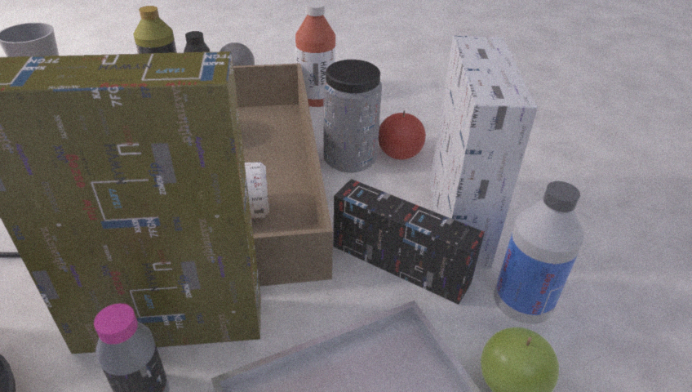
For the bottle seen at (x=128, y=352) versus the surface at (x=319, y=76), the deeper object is the surface at (x=319, y=76).
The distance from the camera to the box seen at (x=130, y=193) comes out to 16.0in.
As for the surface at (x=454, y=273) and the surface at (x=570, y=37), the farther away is the surface at (x=570, y=37).
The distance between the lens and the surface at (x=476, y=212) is 22.4in.
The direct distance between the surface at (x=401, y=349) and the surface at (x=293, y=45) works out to 29.4in.
